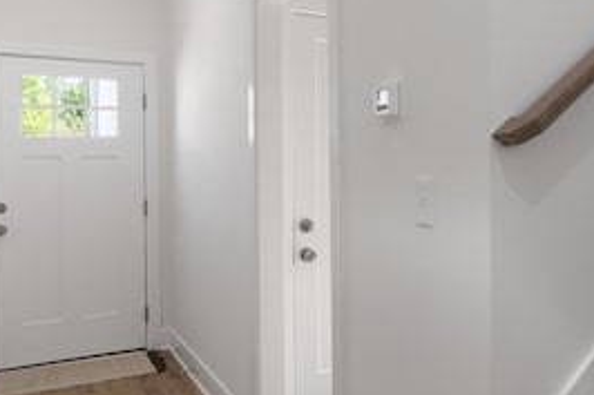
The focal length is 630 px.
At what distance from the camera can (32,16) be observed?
444 centimetres

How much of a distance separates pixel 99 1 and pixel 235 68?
1.86 meters

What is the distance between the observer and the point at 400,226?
66.3 inches

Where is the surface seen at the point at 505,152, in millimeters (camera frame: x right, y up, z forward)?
(459, 98, 1325)

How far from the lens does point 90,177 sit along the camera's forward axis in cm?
462

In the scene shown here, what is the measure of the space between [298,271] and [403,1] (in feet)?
5.79

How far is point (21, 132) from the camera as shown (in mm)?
4491

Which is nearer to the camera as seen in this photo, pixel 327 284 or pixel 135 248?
pixel 327 284

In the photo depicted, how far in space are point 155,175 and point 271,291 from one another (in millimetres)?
2085

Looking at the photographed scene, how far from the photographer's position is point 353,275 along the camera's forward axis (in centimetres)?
196

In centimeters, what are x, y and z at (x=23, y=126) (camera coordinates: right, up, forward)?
(-168, 47, 449)

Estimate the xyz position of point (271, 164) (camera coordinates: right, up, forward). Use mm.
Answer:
(-91, 154, 2894)

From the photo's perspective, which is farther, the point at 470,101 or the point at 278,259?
the point at 278,259

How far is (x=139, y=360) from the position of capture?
4.59 metres

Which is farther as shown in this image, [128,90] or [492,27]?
[128,90]

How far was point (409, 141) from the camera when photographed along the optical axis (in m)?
1.62

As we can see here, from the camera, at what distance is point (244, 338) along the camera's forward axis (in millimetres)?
3143

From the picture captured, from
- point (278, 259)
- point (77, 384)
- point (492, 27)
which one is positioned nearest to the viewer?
point (492, 27)

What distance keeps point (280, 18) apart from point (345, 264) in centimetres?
133

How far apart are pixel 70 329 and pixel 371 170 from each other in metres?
3.40

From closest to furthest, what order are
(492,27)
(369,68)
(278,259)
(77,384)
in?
(492,27) → (369,68) → (278,259) → (77,384)

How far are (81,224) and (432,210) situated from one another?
3531 mm

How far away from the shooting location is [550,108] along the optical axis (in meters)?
1.23
